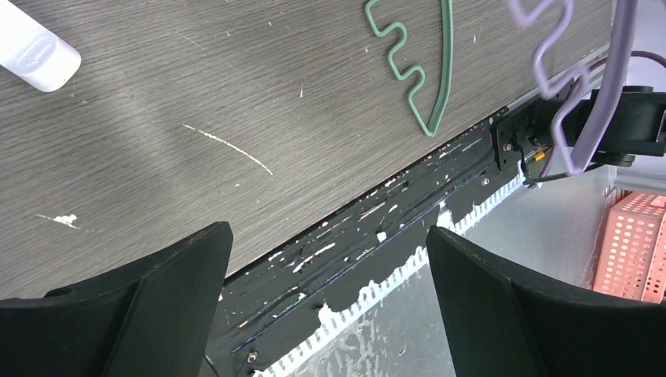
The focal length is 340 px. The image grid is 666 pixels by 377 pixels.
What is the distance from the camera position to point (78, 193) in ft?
0.710

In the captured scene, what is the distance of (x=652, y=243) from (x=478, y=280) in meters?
0.822

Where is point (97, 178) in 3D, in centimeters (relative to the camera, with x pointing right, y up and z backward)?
(-15.4, 0.8, -22.0)

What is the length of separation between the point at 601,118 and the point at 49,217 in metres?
0.525

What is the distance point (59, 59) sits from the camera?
0.577 feet

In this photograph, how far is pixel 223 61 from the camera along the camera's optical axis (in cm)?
24.7

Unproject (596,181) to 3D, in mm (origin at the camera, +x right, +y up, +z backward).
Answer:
(516, 18, -657)

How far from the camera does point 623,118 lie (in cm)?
36.8

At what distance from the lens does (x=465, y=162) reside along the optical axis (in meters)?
0.424

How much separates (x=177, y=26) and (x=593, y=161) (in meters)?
0.472

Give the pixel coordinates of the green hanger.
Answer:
(428, 125)

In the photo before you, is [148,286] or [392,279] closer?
[148,286]

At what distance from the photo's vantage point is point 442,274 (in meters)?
0.127

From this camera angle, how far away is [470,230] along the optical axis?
45.9 centimetres

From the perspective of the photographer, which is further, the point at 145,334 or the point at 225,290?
the point at 225,290

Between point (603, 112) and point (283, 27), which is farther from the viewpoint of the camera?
point (603, 112)

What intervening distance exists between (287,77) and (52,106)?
6.16 inches

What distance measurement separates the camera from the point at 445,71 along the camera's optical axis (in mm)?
369
